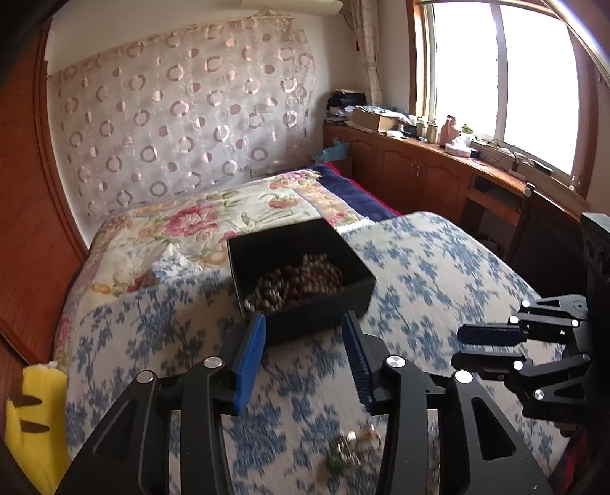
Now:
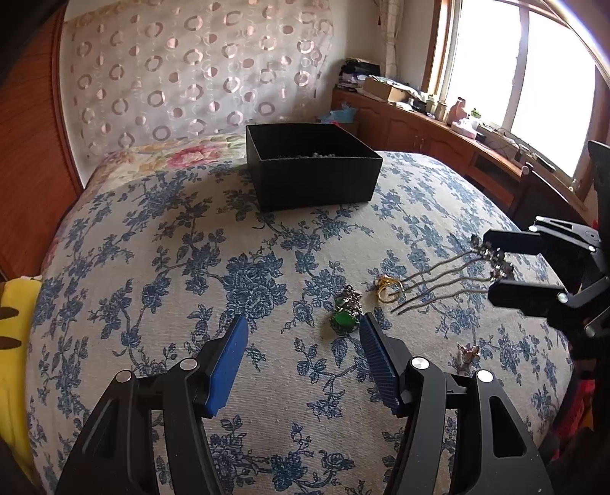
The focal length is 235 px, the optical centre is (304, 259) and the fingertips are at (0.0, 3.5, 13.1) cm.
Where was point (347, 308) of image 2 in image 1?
[340, 454]
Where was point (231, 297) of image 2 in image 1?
[239, 448]
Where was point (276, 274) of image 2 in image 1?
[275, 425]
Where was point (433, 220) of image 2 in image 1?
[434, 319]
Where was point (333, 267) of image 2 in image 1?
[328, 411]
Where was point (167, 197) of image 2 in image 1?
[162, 326]
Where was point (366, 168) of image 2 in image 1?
[356, 293]
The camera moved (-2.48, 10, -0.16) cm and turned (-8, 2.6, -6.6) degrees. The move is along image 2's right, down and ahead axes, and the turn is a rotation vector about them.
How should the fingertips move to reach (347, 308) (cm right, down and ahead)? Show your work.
Match in image 1: (340, 454)
Lens distortion: too large to triangulate
Depth by eye ~ 15.2 cm
Right of the camera = (x - centre x) * depth / focal length = (347 - 304) * 15.2 / 235 = 2.8 cm
Down from the camera = (y - centre y) * depth / focal length = (308 - 259) * 15.2 / 235 = 3.2 cm
From the fingertips = (right, down, depth) - fingertips = (2.8, 3.2, 15.2) - (0.0, 3.5, 13.1) = (2.8, -0.3, 2.1) cm
If I closed now, would that point be between the fingertips? no
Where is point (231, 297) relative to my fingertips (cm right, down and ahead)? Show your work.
Match in image 1: (239, 448)
Lens distortion: too large to triangulate
Depth by eye ~ 15.9 cm
Right of the camera ~ -5.2 cm
Down from the camera ~ 2.7 cm
From the fingertips = (right, down, depth) - fingertips = (-5.2, 2.7, 15.9) - (0.0, 3.5, 13.1) = (-5.2, -0.8, 2.8) cm
If I closed now, would that point be between the fingertips? no
